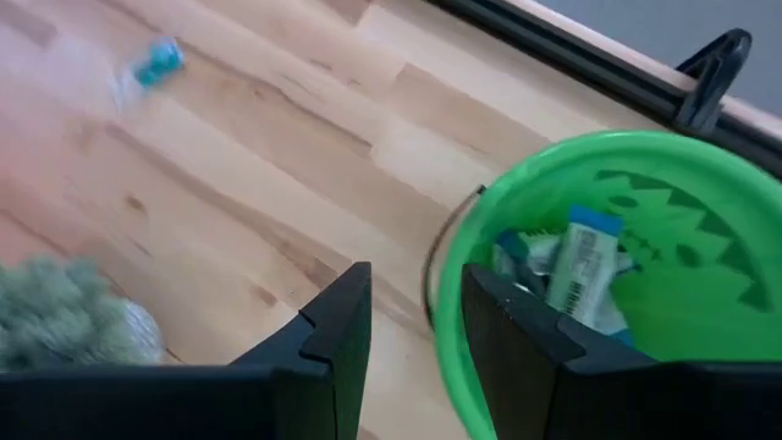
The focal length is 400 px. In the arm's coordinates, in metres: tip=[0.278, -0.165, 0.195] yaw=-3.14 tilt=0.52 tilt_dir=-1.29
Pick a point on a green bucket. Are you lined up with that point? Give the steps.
Green bucket: at (693, 199)
Going straight down, the gripper lands at: (437, 281)
Offset right in the picture ~ 0.125 m
Offset up in the picture ~ 0.040 m
Picture right, in the arm's axes = (cos(yaw), sin(yaw)) = (cos(-3.14), sin(-3.14)) = (-1.000, -0.002)
Picture up, in the arm's axes = (-sin(yaw), cos(yaw)) = (0.002, -1.000)
Move = offset right * picture right + offset up * picture up = 0.125 * (-1.000, -0.002) + 0.040 * (0.002, -1.000) = (-0.125, -0.040) m
Target = tip + move = (0.278, -0.165) + (-0.125, -0.040) = (0.153, -0.205) m
Distance to move = sqrt((-0.125)**2 + (-0.040)**2) = 0.131 m
Lined up (within 0.02 m)? 0.131 >= 0.02, so no
